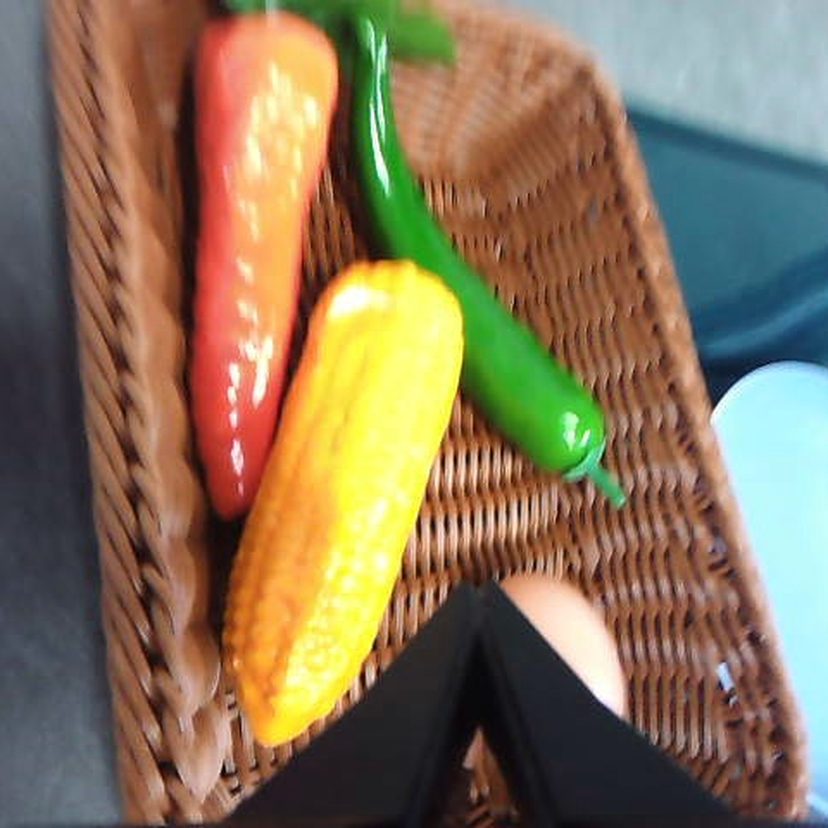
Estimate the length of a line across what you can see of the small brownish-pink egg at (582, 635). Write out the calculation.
True size ~ 4.5 cm
Edge pixels: (530, 575), (627, 687)
Size in pixels = sqrt((627 - 530)**2 + (687 - 575)**2) = 148 px
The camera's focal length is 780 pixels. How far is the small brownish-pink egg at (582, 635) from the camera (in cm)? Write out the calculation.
Distance from the camera = focal length * true size / size in pixels = 780 * 4.5 / 148 = 23.7 cm
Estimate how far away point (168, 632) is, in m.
0.17
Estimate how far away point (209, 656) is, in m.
0.20
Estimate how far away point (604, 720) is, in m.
0.08
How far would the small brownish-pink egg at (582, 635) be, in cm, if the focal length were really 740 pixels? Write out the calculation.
Distance from the camera = focal length * true size / size in pixels = 740 * 4.5 / 148 = 22.5 cm
